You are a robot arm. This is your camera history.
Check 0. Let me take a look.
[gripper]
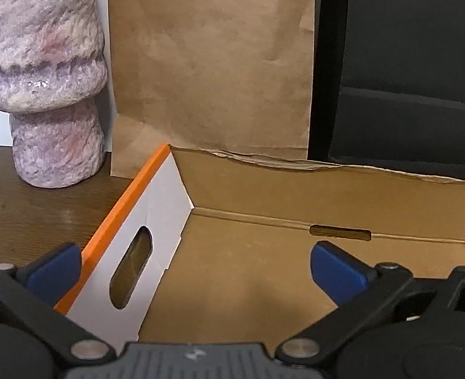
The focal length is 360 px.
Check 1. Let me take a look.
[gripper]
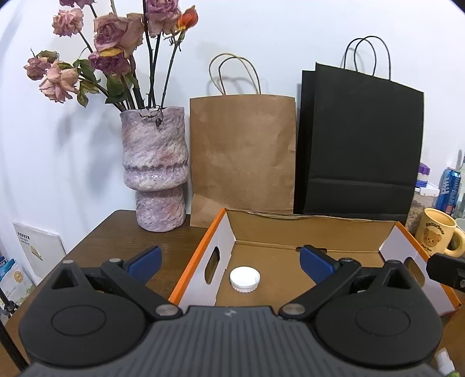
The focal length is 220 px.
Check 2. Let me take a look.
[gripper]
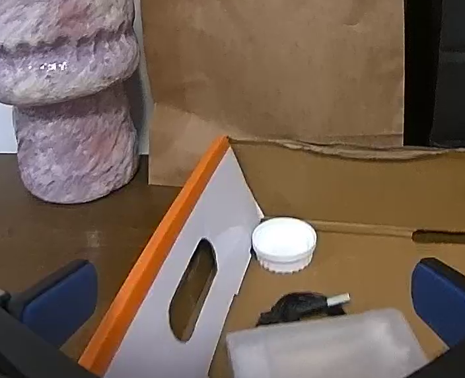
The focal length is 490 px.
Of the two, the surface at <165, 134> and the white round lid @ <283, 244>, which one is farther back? the surface at <165, 134>
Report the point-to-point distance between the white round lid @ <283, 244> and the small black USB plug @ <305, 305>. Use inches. approximately 2.1 inches
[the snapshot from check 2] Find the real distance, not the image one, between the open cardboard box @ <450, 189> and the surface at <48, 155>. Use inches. approximately 11.9 inches
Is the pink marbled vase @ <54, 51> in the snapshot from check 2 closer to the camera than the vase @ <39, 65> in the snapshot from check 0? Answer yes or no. no
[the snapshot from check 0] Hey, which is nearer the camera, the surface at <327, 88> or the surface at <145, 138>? the surface at <327, 88>
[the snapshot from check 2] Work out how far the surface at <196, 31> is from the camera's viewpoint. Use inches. approximately 14.3 inches
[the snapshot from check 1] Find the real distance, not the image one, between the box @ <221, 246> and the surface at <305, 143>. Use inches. approximately 9.4 inches
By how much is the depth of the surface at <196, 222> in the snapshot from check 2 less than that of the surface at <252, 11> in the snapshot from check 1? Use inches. 3.1 inches
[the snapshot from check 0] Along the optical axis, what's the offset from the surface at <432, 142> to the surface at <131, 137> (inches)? approximately 2.7 inches
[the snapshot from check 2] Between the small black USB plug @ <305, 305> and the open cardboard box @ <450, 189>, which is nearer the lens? the small black USB plug
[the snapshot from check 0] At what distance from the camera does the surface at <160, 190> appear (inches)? approximately 10.9 inches
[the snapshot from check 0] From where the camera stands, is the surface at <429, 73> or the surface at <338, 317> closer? the surface at <338, 317>
